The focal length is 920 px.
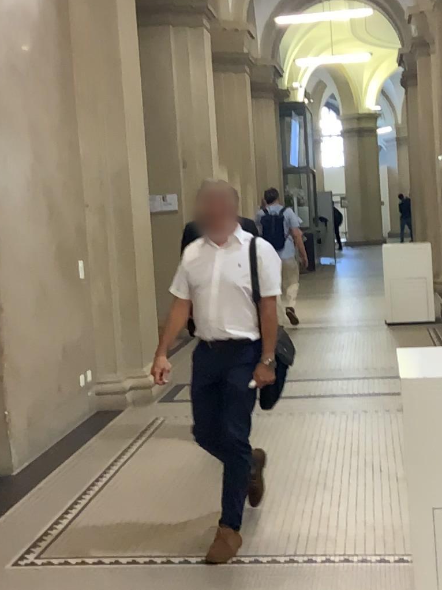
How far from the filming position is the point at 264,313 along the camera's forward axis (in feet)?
14.3

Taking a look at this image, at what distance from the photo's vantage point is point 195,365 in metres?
4.47

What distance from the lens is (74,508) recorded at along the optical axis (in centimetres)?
502

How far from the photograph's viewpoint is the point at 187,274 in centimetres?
443

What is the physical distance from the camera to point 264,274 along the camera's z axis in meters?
4.32

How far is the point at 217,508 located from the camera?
4.75m
